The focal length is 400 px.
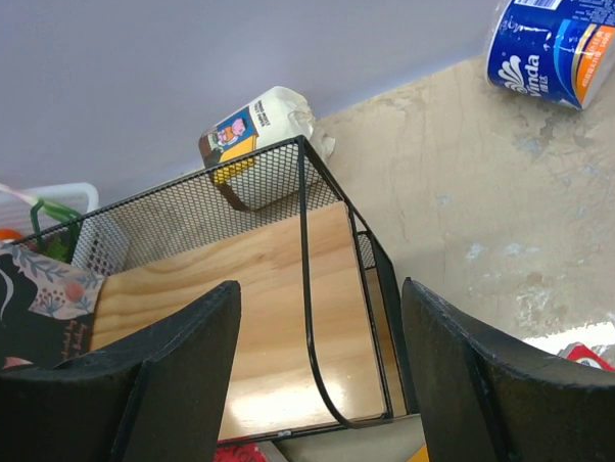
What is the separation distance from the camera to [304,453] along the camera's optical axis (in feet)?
1.324

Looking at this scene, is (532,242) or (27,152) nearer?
(532,242)

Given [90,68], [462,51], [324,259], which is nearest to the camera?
[324,259]

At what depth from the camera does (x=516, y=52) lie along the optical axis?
15.28 inches

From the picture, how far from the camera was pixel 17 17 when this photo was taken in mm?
400

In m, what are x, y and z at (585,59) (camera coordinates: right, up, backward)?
(0.251, 0.154, -0.352)

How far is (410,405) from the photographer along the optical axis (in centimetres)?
33.7

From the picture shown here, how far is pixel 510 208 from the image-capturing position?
415mm

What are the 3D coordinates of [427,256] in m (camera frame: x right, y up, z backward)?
(0.130, -0.027, -0.431)

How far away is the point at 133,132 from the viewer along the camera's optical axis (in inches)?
21.77

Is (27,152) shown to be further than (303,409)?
Yes

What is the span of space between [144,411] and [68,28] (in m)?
0.466

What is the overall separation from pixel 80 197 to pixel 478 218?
50.9 centimetres

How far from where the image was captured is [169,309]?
33.0 centimetres

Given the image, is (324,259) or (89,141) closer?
(324,259)

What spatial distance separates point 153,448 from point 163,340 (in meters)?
0.022

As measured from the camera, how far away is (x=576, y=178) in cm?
40.0

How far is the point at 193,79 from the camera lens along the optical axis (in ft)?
1.604

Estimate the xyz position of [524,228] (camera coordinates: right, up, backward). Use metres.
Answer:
(0.223, 0.003, -0.402)

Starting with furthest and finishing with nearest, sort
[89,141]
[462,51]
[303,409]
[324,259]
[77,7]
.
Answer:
[89,141] → [462,51] → [77,7] → [324,259] → [303,409]

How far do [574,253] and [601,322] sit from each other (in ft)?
0.220

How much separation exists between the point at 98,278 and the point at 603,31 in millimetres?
494

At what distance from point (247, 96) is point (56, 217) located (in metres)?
0.313
